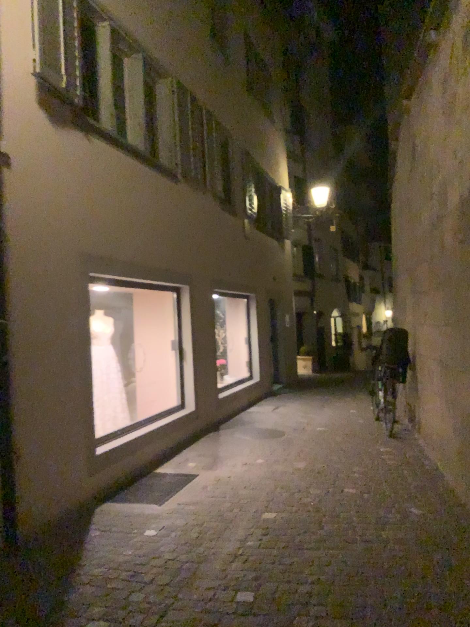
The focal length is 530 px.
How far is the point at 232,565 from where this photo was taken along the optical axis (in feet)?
10.8

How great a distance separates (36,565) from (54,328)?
5.97 feet

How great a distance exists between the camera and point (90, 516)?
419 cm

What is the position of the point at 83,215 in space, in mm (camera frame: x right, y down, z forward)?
(-1385, -837, 4828)

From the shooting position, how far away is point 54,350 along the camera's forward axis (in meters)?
4.39

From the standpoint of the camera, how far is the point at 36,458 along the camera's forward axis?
407cm

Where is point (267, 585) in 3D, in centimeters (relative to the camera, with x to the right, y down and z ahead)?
(19, 160, 301)

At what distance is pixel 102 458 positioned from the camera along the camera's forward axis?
16.2 ft

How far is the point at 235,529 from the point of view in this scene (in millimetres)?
3834

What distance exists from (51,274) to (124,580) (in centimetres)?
244

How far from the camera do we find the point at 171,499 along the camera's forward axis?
4512 mm

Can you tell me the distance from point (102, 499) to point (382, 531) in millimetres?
2413

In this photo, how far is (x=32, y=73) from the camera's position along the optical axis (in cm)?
417

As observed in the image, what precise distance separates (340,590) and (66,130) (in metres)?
4.17

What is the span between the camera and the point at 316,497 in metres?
4.35

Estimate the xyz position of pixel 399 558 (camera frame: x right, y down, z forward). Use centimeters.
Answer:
(100, 152, 318)
